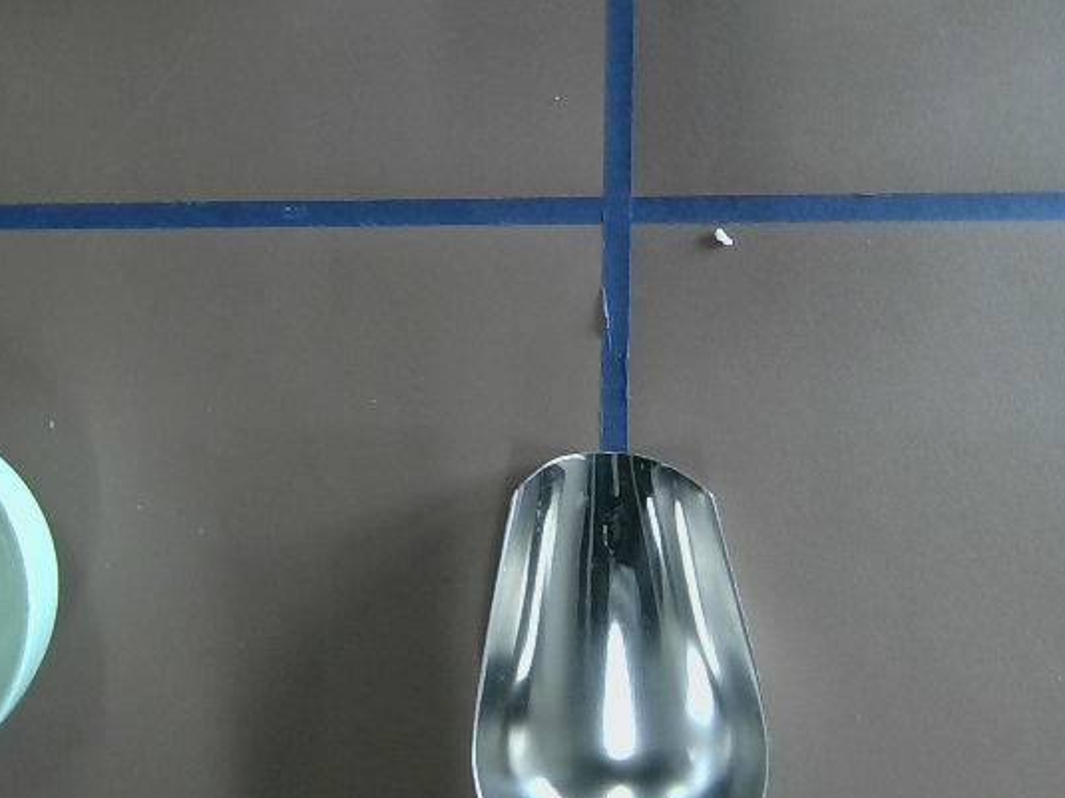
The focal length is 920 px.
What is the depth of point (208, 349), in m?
0.352
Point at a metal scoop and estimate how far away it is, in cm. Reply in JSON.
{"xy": [620, 671], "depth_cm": 31.8}
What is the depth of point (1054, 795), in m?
0.334
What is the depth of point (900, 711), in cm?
33.7
